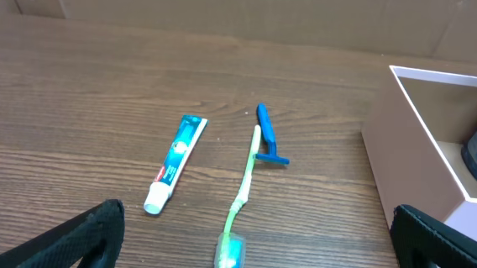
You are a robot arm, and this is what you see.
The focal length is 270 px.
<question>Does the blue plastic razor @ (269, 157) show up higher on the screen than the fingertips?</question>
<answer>Yes</answer>
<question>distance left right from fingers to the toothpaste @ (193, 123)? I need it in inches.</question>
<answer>Left 3.3 inches</answer>
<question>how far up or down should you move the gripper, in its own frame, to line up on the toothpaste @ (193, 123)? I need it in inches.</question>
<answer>Down 3.4 inches</answer>
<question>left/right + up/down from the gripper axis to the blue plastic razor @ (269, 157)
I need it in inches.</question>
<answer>Right 0.4 inches, down 4.2 inches</answer>
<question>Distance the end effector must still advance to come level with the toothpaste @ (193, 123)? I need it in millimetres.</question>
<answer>235 millimetres</answer>
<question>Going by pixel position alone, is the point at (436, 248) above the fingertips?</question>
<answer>No</answer>
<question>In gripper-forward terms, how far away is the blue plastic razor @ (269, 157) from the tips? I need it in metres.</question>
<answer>0.191 metres</answer>
